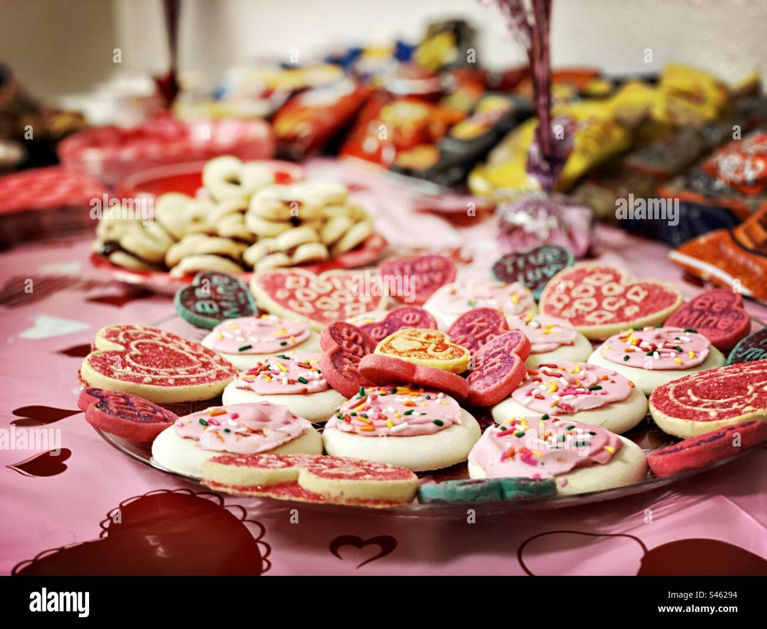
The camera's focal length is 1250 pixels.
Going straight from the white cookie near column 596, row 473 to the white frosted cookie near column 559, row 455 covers 0.6 inches.
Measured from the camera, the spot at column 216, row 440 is 18.9 inches away.
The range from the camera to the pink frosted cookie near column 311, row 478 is 17.8 inches.
